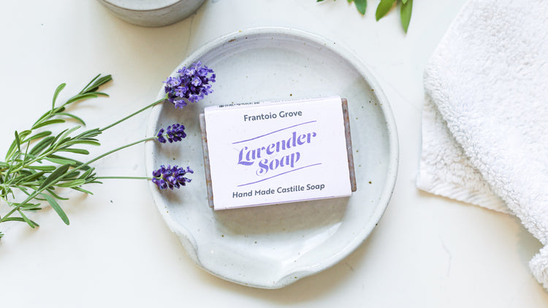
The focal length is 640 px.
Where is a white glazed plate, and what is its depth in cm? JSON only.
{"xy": [277, 225], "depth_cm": 36.5}
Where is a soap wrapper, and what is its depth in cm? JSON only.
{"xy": [276, 152], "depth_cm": 34.3}
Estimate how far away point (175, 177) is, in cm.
34.1
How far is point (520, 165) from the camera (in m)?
0.357
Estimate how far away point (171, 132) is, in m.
0.343
